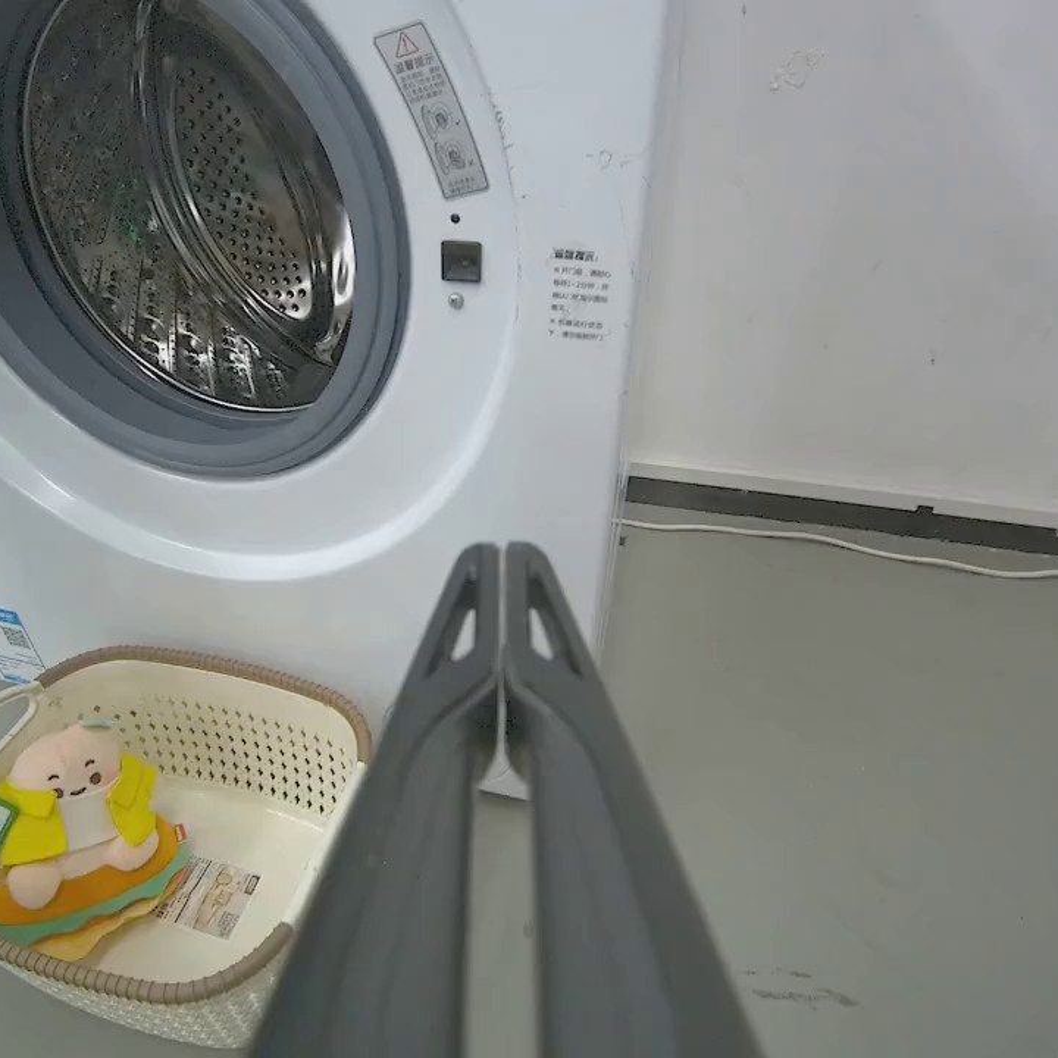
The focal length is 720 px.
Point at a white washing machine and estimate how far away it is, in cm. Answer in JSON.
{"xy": [229, 306], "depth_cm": 50.8}
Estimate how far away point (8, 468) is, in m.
0.562
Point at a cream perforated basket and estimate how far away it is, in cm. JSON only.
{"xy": [256, 739], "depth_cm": 61.7}
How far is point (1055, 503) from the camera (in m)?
0.883
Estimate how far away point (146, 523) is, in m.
0.570
